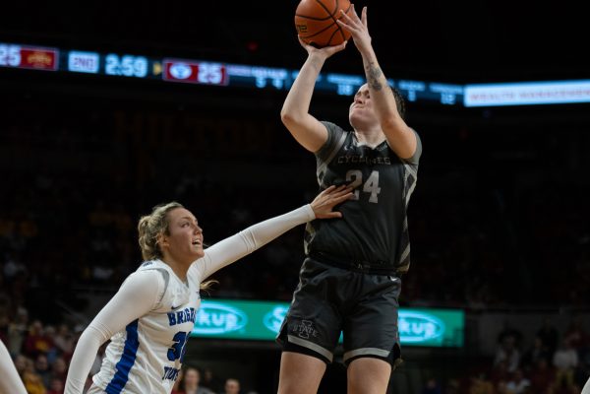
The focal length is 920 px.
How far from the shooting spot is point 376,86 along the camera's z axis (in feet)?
13.3

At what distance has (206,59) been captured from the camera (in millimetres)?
16812

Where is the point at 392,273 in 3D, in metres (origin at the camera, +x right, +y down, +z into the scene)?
(0.45, 0.35, 4.25)

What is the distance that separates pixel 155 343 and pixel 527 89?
15160mm

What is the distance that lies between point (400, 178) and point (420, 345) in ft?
34.9

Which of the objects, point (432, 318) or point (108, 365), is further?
point (432, 318)

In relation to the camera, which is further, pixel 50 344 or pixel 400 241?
pixel 50 344

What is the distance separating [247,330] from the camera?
1406 cm

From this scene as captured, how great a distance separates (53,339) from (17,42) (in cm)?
599

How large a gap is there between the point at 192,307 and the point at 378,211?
3.20 ft

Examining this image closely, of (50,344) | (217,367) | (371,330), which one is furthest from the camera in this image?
(217,367)

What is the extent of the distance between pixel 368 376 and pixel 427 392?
1026 centimetres

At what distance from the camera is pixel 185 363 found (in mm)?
13734

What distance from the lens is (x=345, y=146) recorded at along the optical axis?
14.1ft

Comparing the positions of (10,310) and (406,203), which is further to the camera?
(10,310)

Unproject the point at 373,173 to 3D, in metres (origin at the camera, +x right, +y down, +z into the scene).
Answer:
(0.36, -0.11, 4.24)

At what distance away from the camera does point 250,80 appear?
16984 millimetres

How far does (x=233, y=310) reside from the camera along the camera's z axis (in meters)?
14.0

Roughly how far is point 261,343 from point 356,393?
1028 cm

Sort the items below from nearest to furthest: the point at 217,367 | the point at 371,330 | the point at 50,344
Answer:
the point at 371,330 → the point at 50,344 → the point at 217,367

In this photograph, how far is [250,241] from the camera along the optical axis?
4.67 m

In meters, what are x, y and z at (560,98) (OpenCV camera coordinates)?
(5.13, -1.89, 17.86)

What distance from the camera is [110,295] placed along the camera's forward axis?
1428cm
